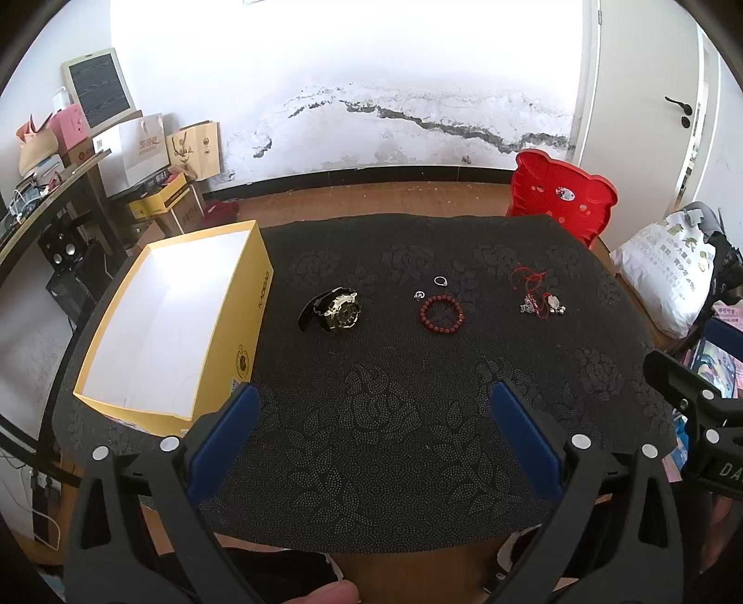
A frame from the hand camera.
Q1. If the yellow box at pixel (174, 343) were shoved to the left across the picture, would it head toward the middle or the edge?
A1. the edge

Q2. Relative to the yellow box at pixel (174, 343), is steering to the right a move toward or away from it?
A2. away from

